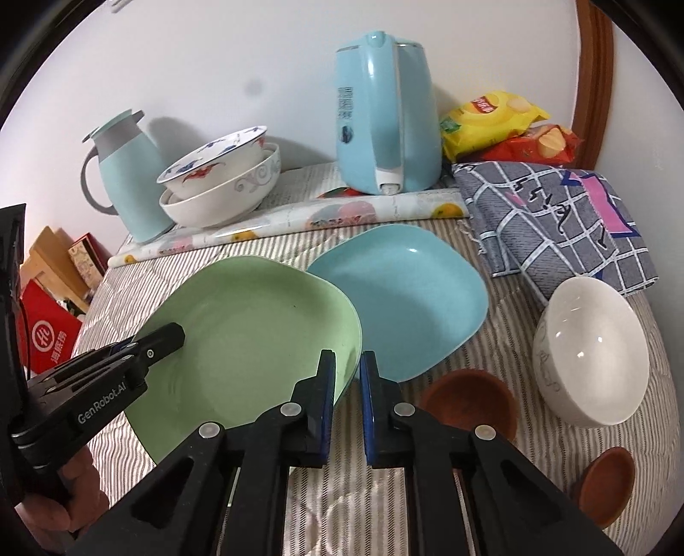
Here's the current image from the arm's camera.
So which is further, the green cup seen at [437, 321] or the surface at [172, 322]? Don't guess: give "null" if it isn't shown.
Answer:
null
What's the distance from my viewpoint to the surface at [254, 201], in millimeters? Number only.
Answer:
316
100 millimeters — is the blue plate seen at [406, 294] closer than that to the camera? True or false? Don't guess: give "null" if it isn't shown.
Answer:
False
